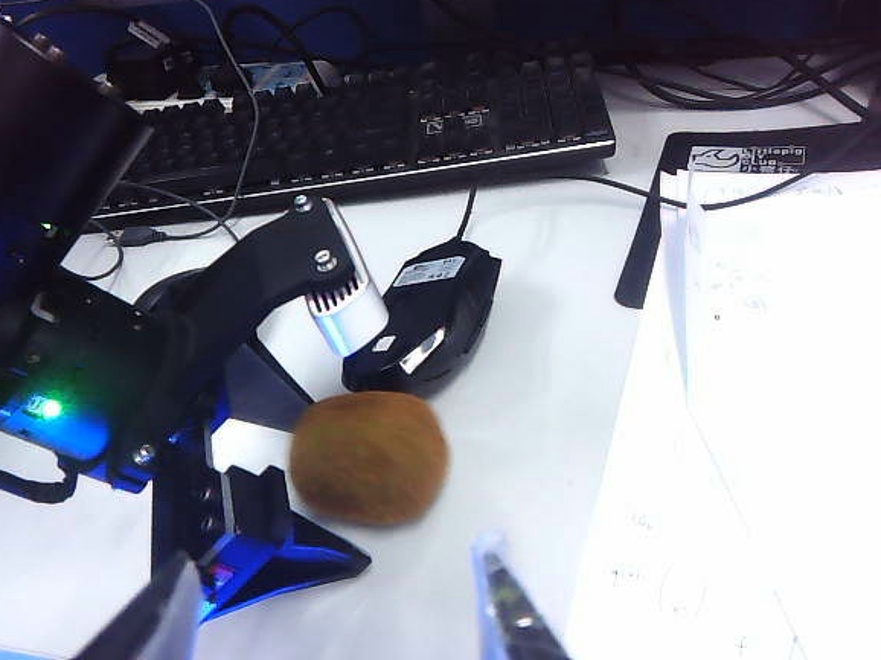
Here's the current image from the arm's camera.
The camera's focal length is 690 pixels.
**Relative to the TCP, is the corded mouse off to the right?**
Yes.

**Ignoring left-right and up-down, how far ahead of the fingers along the gripper's pointing direction is the corded mouse, in m? A rough figure will do.**
0.24 m.

**What is the remaining forward travel for the fingers to reach the kiwi, in m? A rough figure will do.**
0.14 m forward.

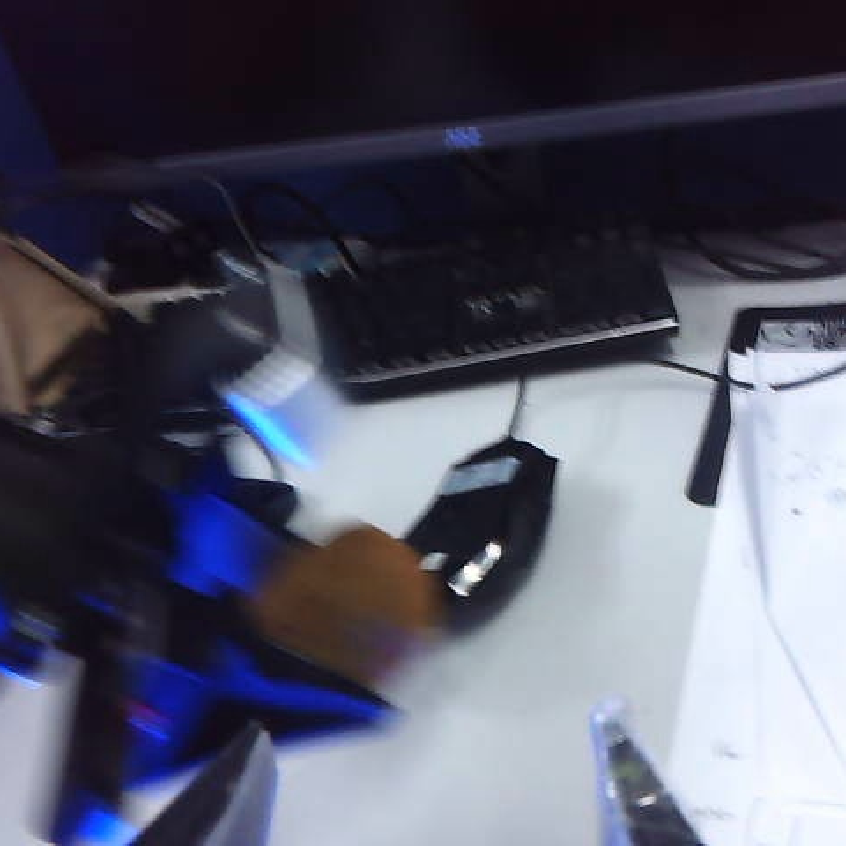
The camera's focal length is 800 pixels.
**Ignoring left-right and up-down, how far ahead of the fingers along the gripper's pointing direction is the corded mouse, in m? A rough figure will do.**
0.21 m.

